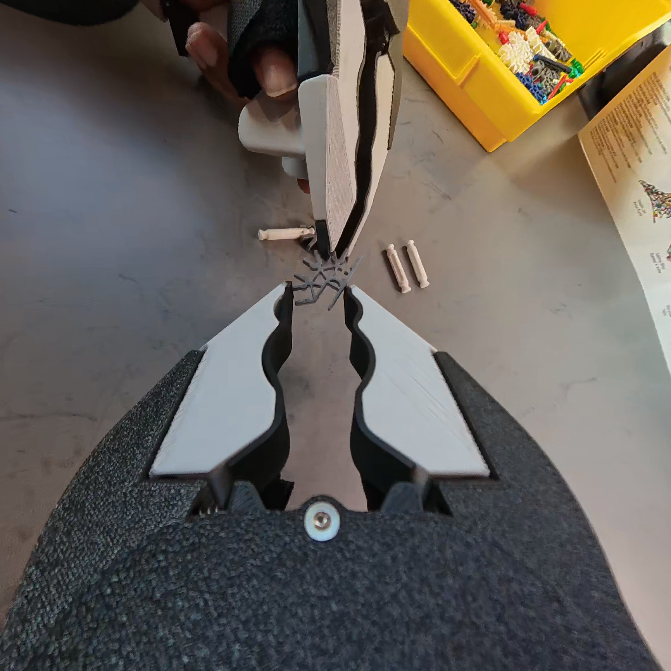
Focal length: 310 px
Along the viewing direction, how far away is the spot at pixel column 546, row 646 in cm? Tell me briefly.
Roughly 4.3 centimeters from the viewpoint.
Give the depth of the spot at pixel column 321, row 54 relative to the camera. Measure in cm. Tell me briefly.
Somewhere near 10.5 centimeters.
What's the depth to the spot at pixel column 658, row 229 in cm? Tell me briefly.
28.9 centimeters.
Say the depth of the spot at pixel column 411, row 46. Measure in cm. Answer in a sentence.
Its depth is about 25.7 centimeters.
